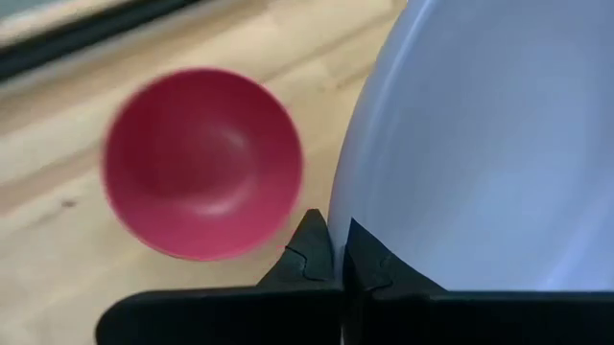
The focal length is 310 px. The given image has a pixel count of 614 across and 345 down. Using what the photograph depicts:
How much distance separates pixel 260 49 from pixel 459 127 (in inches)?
10.21

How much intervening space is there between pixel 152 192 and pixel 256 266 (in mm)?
132

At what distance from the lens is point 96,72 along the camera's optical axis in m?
0.285

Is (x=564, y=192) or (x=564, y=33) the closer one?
(x=564, y=33)

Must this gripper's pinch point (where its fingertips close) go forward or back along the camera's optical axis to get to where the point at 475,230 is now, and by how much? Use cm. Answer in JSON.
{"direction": "forward", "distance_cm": 3.4}

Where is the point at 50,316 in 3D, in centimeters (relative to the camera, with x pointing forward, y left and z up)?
(27.6, 23.2, -12.7)

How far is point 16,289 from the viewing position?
10.57 inches

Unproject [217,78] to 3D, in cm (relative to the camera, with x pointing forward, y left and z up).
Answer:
(25.2, 7.5, 7.9)

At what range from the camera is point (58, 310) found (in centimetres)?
27.8

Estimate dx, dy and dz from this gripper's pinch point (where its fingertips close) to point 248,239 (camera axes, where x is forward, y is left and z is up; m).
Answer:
(0.148, 0.060, -0.034)

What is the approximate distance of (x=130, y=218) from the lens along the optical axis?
0.771 ft

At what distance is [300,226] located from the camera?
0.091 metres

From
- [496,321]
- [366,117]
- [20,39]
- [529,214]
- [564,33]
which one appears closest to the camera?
[496,321]

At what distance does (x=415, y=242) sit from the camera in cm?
12.7

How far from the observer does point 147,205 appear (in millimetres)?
261

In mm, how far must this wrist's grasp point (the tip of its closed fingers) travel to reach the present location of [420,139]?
49

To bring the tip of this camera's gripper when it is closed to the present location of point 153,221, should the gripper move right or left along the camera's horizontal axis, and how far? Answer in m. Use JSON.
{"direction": "left", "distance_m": 0.138}

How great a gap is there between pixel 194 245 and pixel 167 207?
0.053 metres

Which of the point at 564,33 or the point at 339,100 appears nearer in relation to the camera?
the point at 564,33

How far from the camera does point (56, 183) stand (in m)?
0.276

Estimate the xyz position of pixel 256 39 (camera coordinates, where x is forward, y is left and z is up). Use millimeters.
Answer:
(331, 56, 145)

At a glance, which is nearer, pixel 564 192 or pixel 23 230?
pixel 564 192

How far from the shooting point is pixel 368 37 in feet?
1.222

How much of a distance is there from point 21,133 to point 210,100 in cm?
16.7

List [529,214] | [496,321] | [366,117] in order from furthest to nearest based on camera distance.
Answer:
1. [529,214]
2. [366,117]
3. [496,321]

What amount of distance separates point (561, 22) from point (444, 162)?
7.7cm
